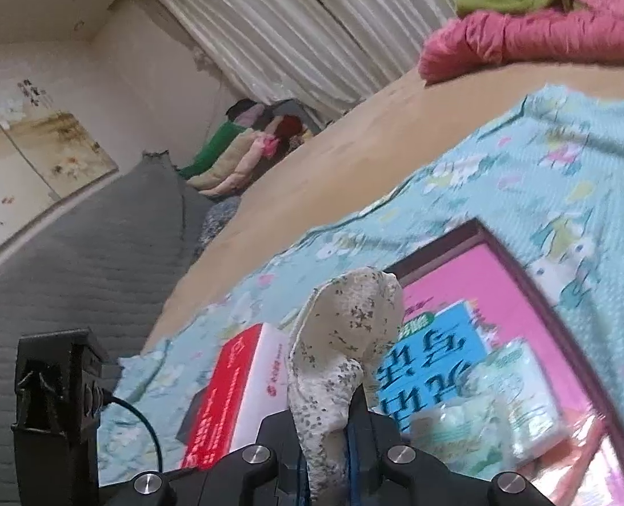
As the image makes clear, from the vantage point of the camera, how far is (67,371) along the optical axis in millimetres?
98

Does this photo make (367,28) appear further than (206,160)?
Yes

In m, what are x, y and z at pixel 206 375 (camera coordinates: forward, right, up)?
(0.557, -0.183, -0.204)

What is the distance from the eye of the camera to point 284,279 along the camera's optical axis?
24.76 inches

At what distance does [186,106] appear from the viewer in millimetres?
2669

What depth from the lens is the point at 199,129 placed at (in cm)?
273.3

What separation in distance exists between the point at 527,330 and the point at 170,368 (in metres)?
0.701

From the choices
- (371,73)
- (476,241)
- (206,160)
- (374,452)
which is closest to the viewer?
(374,452)

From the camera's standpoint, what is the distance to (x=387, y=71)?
258.5 centimetres

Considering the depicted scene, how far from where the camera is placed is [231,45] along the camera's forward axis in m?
2.486

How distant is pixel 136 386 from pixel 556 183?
867 millimetres

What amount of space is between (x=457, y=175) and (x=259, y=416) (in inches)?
16.31

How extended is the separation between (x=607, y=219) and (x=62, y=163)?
2077 millimetres

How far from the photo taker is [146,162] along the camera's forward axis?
6.288 ft

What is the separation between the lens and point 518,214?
32.6cm

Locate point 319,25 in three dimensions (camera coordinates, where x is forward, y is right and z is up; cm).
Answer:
(241.0, 3.0, 183.7)

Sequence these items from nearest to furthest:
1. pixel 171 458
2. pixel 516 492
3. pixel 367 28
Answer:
pixel 516 492, pixel 171 458, pixel 367 28

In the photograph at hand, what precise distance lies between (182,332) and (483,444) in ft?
2.612

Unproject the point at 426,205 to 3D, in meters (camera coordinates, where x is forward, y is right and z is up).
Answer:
(0.482, 0.162, 0.071)

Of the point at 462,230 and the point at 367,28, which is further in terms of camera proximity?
the point at 367,28

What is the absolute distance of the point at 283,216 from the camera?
944 mm

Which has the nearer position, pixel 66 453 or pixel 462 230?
pixel 66 453

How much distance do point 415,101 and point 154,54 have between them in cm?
256.5
